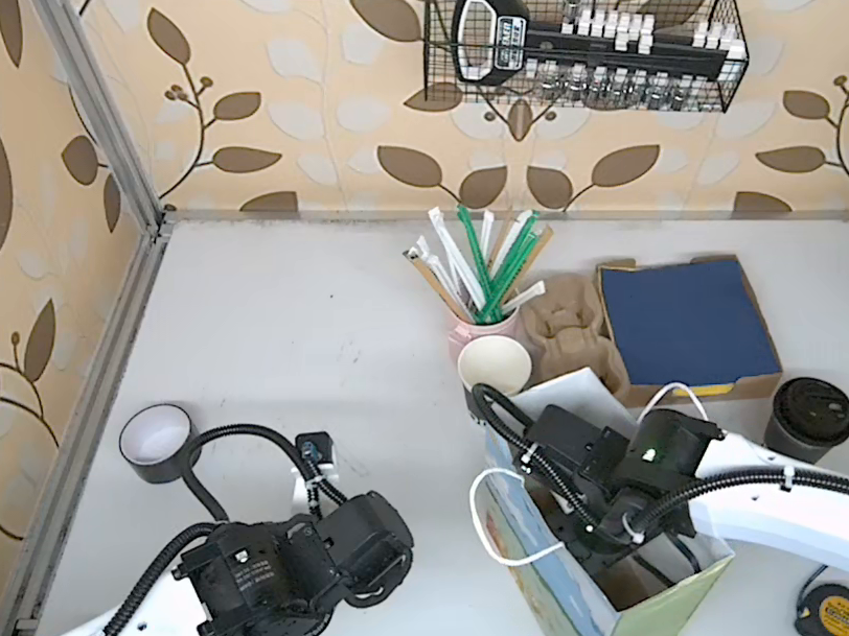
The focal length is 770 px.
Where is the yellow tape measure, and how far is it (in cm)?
(834, 616), 81.1 cm
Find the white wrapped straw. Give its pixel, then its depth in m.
(463, 271), 0.985 m
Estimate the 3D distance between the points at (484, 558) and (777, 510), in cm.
21.5
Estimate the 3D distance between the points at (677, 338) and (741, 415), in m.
0.131
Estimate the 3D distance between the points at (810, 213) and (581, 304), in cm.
47.3
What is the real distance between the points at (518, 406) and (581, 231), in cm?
58.7
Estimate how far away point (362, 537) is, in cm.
57.3
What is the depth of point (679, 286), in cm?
109.0
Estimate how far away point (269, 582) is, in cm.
52.8
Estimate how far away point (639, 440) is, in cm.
57.4
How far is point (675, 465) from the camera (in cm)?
55.1
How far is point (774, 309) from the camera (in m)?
1.110
